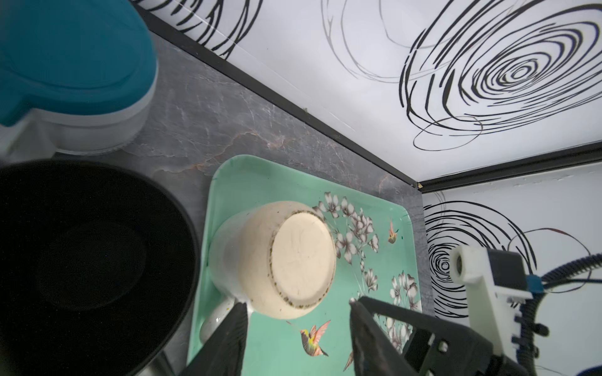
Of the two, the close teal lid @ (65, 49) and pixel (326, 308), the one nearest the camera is the close teal lid @ (65, 49).
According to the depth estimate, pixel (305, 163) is 320 millimetres from the camera.
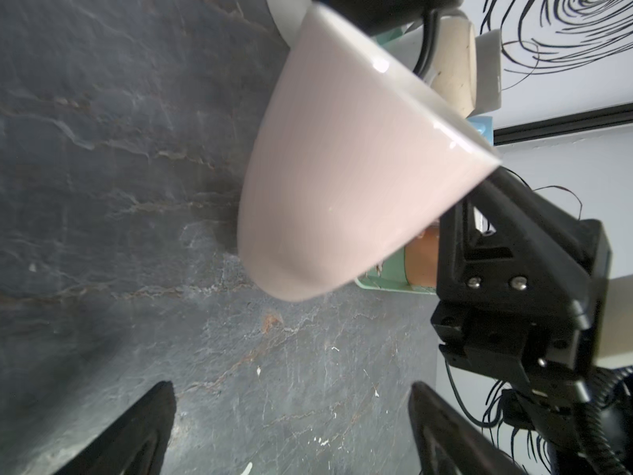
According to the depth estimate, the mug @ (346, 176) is 83 millimetres from the camera.
